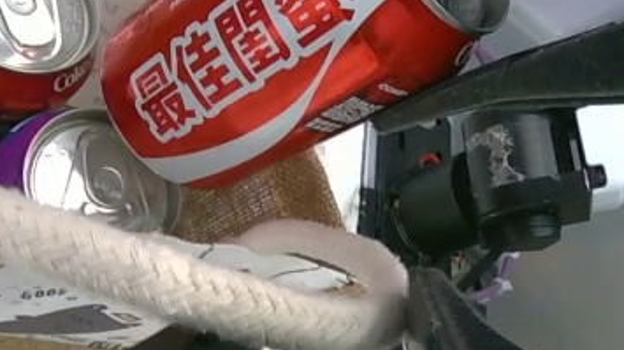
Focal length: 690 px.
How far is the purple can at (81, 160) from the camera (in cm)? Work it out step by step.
True size ≈ 5.7 cm
Edges: (4, 137), (177, 190)
Size in the image = sqrt((177 - 4)^2 + (190 - 137)^2) = 181 px
Distance = focal length * true size / size in the image = 690 * 5.7 / 181 = 21.7 cm
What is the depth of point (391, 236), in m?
0.48
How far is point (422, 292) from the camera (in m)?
0.12
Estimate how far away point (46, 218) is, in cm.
9.9
